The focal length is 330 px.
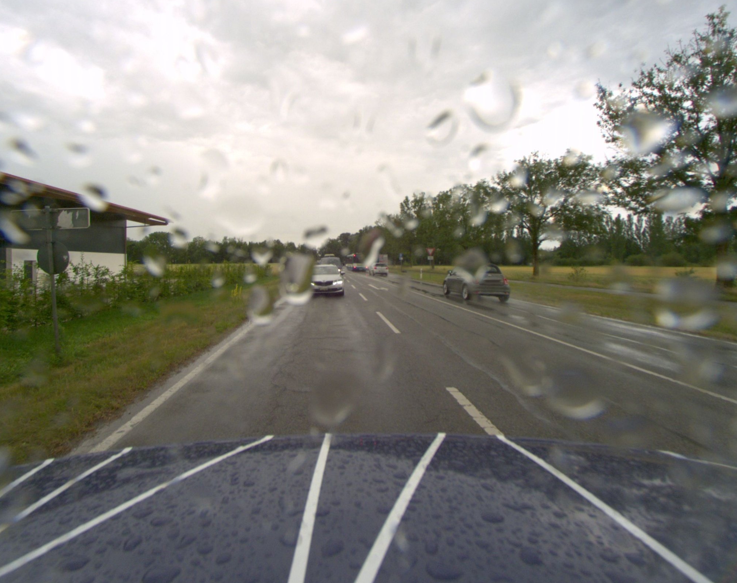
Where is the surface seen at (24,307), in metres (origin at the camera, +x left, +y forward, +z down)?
(8.54, 7.35, 0.41)

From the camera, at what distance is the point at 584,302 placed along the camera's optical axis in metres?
15.2

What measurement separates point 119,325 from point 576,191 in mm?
32730

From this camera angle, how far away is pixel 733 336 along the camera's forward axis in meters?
9.05

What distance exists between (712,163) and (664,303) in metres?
7.81

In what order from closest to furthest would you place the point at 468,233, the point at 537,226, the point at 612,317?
1. the point at 612,317
2. the point at 537,226
3. the point at 468,233

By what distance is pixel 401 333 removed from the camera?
781 centimetres

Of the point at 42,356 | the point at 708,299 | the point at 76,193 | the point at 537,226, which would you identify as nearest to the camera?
the point at 42,356

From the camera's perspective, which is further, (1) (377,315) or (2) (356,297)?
(2) (356,297)

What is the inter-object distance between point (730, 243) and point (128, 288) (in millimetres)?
26896

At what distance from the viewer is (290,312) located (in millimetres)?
10942

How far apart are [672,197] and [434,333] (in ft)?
67.9

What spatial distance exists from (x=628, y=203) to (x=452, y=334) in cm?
1584

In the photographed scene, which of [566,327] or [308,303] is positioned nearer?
[566,327]

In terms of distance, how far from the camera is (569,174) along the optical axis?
30765 mm

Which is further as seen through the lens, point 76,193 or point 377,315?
point 76,193

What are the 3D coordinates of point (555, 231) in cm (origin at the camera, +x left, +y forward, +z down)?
(-1573, 3060, -526)

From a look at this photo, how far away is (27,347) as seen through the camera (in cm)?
663

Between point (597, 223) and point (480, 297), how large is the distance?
20786 mm

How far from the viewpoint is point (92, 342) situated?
7659 mm

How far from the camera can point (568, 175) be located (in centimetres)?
2677

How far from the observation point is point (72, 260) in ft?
91.2

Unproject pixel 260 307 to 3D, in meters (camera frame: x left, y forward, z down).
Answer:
(3.85, 11.35, 0.56)
